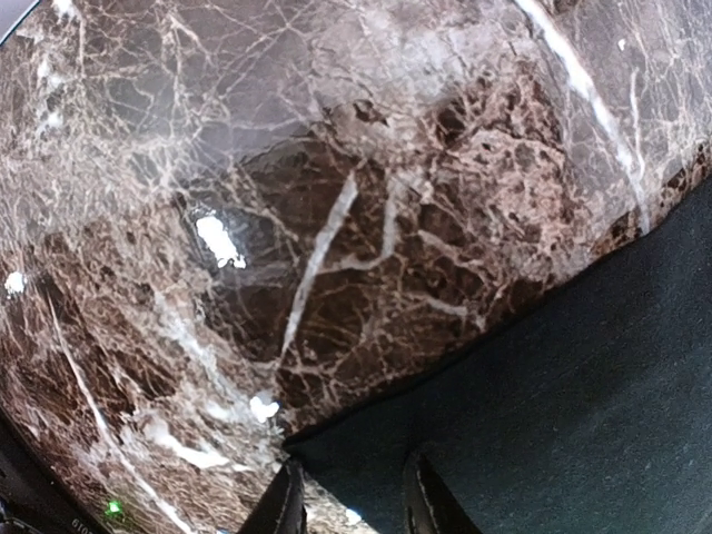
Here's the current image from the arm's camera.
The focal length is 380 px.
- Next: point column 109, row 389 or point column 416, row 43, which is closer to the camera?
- point column 416, row 43
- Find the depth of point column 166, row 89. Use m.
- 0.070 m
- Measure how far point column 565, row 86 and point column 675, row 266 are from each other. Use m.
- 0.057 m
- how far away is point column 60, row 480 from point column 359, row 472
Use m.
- 0.120 m
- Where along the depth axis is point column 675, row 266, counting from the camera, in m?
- 0.076 m
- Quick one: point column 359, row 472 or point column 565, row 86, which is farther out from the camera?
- point column 359, row 472
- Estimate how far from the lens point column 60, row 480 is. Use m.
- 0.104 m
